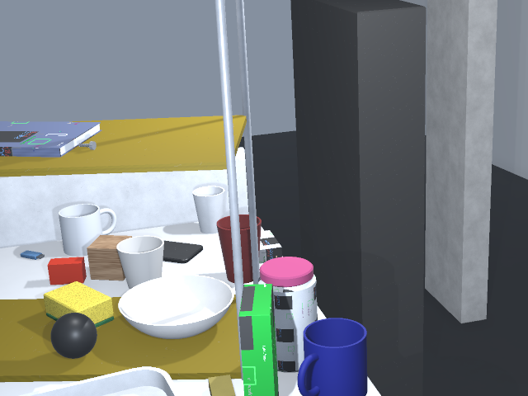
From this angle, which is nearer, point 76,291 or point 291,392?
point 291,392

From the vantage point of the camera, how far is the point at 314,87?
2643mm

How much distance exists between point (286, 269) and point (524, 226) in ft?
10.711

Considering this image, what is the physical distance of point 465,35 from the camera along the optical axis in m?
2.963

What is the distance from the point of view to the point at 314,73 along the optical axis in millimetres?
2622

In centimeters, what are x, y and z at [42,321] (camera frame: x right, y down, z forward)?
(-35.7, 19.9, 139.0)

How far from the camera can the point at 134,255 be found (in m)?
1.466

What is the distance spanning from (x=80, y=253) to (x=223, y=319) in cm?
43.0

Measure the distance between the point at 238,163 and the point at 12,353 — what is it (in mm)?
750

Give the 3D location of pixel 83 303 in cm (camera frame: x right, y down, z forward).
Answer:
(-28.2, 16.5, 135.3)

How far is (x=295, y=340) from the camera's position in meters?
1.196

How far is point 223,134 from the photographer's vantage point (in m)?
1.240

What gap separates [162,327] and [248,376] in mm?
260

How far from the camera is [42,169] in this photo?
1.125 metres

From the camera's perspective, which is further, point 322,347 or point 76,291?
point 76,291

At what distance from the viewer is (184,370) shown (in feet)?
4.009

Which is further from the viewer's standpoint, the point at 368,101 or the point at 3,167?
the point at 368,101
